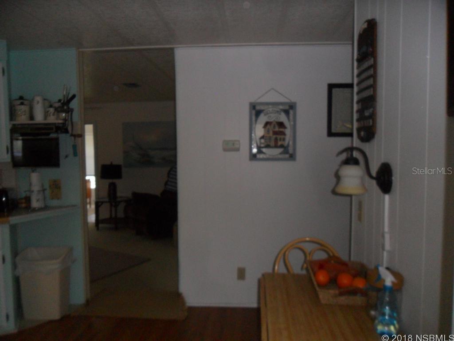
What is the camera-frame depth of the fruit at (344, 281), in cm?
161.1
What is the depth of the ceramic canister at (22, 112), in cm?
297.6
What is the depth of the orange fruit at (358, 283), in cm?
161.6
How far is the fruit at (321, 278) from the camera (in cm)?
168.9
